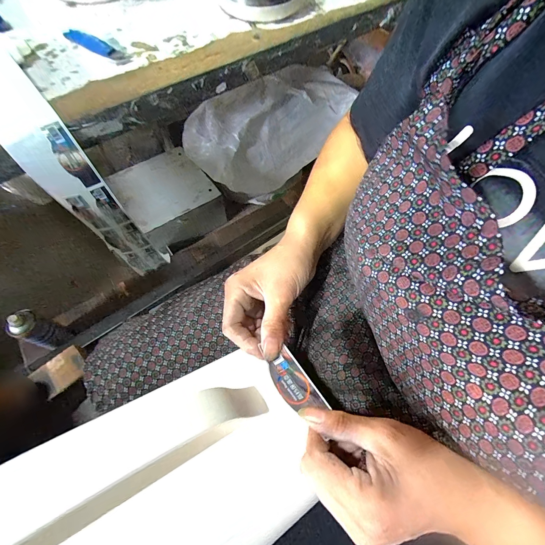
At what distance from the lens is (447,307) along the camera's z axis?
17.7 cm

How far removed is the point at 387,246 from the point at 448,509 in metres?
0.170

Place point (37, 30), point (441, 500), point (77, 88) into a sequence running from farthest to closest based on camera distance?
point (37, 30) → point (77, 88) → point (441, 500)

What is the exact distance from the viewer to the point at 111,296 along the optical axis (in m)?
0.817

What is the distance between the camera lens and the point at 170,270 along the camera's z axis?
0.811 metres

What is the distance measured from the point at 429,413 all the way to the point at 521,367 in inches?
3.10

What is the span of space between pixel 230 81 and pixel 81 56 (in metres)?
0.214

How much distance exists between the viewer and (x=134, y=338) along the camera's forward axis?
32.7 cm

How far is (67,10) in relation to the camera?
49.0cm

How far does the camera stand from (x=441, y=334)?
0.587 feet

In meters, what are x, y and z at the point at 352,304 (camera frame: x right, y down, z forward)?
(0.086, 0.034, 0.305)

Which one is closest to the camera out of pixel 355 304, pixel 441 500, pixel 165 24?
pixel 441 500

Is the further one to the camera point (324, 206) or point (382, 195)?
point (324, 206)

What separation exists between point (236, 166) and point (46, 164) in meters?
0.423

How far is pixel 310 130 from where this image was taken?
0.821 metres

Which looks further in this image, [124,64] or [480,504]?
[124,64]

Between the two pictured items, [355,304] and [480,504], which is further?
[355,304]

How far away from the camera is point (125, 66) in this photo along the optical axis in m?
0.392

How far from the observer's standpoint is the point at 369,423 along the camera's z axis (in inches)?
7.82

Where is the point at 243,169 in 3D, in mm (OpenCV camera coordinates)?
(-75, -266, 731)

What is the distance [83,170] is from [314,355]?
1.294ft

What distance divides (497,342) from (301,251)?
0.157m

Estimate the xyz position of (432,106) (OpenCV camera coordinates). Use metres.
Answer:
(0.102, -0.106, 0.180)
